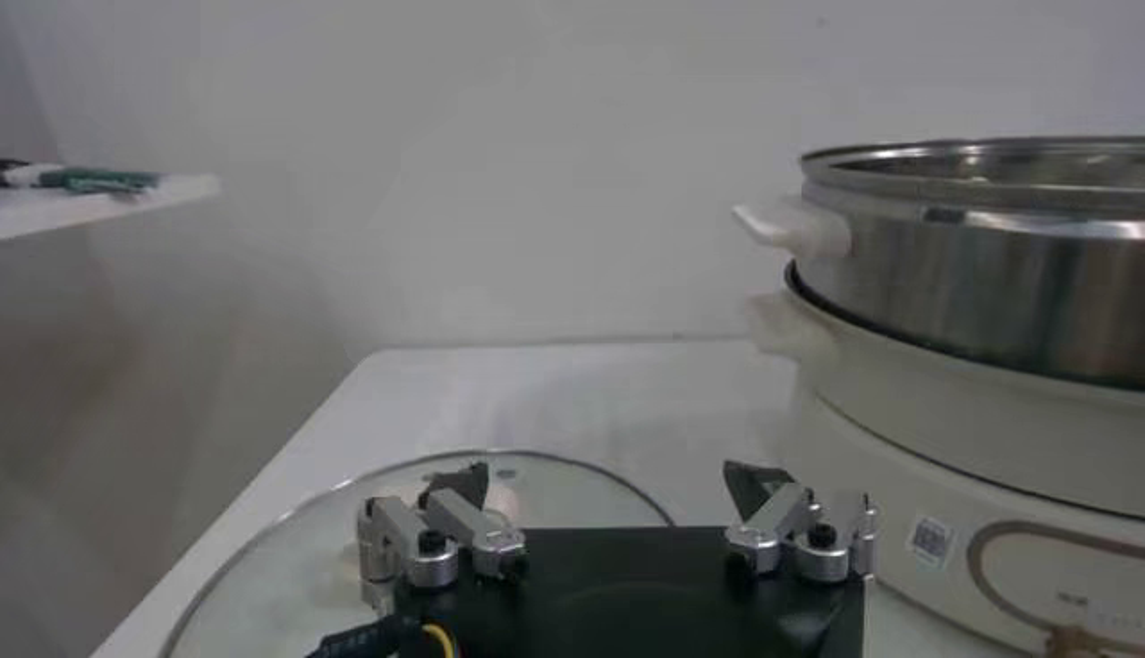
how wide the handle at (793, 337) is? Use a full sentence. The handle at (793, 337) is approximately 3.0 cm in width.
